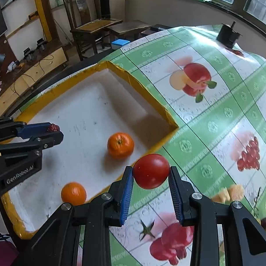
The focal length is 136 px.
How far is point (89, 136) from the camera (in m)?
0.20
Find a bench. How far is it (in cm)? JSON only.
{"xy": [129, 27], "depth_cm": 93.7}
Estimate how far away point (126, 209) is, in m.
0.08
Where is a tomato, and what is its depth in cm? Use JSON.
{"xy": [151, 171], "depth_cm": 10.7}
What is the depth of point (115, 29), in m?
0.91
